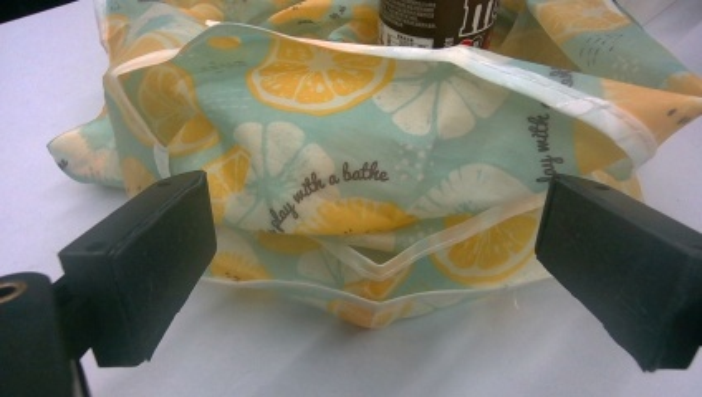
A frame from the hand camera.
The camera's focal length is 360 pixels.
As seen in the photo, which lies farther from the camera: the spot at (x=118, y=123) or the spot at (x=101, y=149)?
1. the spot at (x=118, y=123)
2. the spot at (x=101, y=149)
2.
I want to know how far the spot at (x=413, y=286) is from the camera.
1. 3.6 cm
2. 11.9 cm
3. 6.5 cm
2.
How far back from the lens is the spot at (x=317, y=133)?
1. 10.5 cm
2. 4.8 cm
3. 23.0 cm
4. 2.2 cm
1.
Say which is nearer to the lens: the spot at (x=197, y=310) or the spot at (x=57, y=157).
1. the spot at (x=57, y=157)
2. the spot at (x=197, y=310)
2.
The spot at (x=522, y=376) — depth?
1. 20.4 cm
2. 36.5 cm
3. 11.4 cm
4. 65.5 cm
3.
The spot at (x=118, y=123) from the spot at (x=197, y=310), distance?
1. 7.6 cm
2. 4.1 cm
1.
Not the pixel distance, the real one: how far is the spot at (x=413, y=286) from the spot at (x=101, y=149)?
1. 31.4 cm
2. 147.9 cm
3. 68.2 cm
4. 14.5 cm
4.
